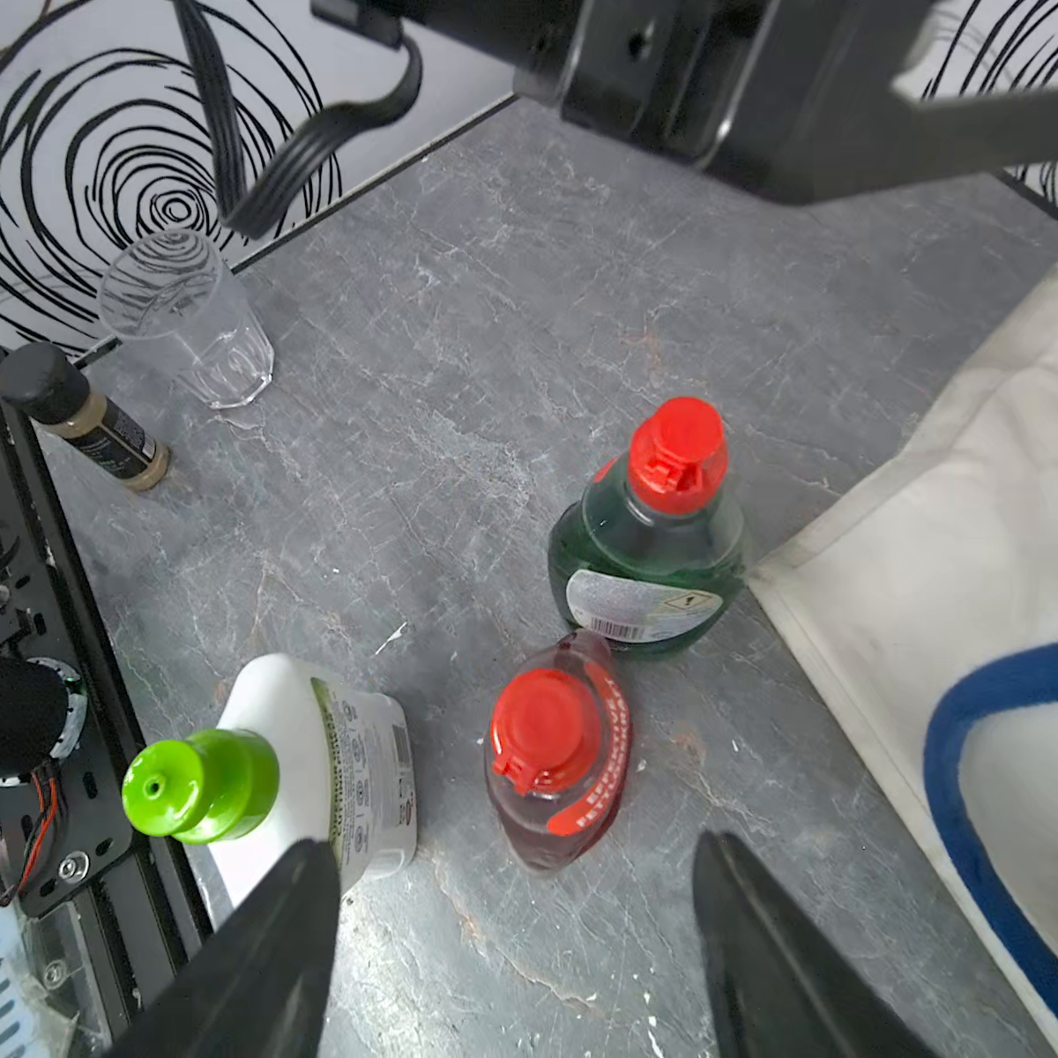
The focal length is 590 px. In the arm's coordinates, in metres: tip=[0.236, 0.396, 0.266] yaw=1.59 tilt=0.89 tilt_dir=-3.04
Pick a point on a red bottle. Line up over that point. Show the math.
Red bottle: at (555, 770)
Where the gripper would land: (545, 838)
Offset right in the picture ≈ 0.005 m
Offset up in the picture ≈ 0.016 m
Picture right, in the arm's axes = (cos(yaw), sin(yaw)) = (cos(1.59), sin(1.59)) = (-0.019, 1.000)
Picture up, in the arm's axes = (-sin(yaw), cos(yaw)) = (-1.000, -0.019)
Move = offset right × picture right + offset up × picture up = 0.005 × (-0.019, 1.000) + 0.016 × (-1.000, -0.019) = (-0.016, 0.005) m
Goal = tip + move = (0.236, 0.396) + (-0.016, 0.005) = (0.220, 0.401) m
Length of the move = √((-0.016)² + 0.005²) = 0.017 m
Already lined up (within 0.02 m)? 0.017 < 0.02, so yes
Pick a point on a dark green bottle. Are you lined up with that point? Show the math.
Dark green bottle: at (647, 550)
Where the gripper would land: (545, 838)
Offset right in the picture ≈ 0.038 m
Offset up in the picture ≈ 0.085 m
Picture right, in the arm's axes = (cos(yaw), sin(yaw)) = (cos(1.59), sin(1.59)) = (-0.019, 1.000)
Picture up, in the arm's axes = (-sin(yaw), cos(yaw)) = (-1.000, -0.019)
Move = offset right × picture right + offset up × picture up = 0.038 × (-0.019, 1.000) + 0.085 × (-1.000, -0.019) = (-0.086, 0.036) m
Goal = tip + move = (0.236, 0.396) + (-0.086, 0.036) = (0.150, 0.432) m
Length of the move = √((-0.086)² + 0.036²) = 0.093 m
Lined up (within 0.02 m)? 0.093 ≥ 0.02, so no
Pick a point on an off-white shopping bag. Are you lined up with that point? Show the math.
Off-white shopping bag: at (1057, 550)
Where the gripper would land: (545, 838)
Offset right in the picture ≈ 0.157 m
Offset up in the picture ≈ 0.075 m
Picture right, in the arm's axes = (cos(yaw), sin(yaw)) = (cos(1.59), sin(1.59)) = (-0.019, 1.000)
Picture up, in the arm's axes = (-sin(yaw), cos(yaw)) = (-1.000, -0.019)
Move = offset right × picture right + offset up × picture up = 0.157 × (-0.019, 1.000) + 0.075 × (-1.000, -0.019) = (-0.078, 0.156) m
Goal = tip + move = (0.236, 0.396) + (-0.078, 0.156) = (0.158, 0.552) m
Length of the move = √((-0.078)² + 0.156²) = 0.174 m
Lined up (within 0.02 m)? 0.174 ≥ 0.02, so no
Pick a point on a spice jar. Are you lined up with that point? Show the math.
Spice jar: at (87, 417)
Where the gripper would land: (545, 838)
Offset right in the picture ≈ -0.283 m
Offset up in the picture ≈ 0.210 m
Picture right, in the arm's axes = (cos(yaw), sin(yaw)) = (cos(1.59), sin(1.59)) = (-0.019, 1.000)
Picture up, in the arm's axes = (-sin(yaw), cos(yaw)) = (-1.000, -0.019)
Move = offset right × picture right + offset up × picture up = -0.283 × (-0.019, 1.000) + 0.210 × (-1.000, -0.019) = (-0.205, -0.287) m
Goal = tip + move = (0.236, 0.396) + (-0.205, -0.287) = (0.031, 0.109) m
Length of the move = √((-0.205)² + (-0.287)²) = 0.353 m
Lined up (within 0.02 m)? 0.353 ≥ 0.02, so no
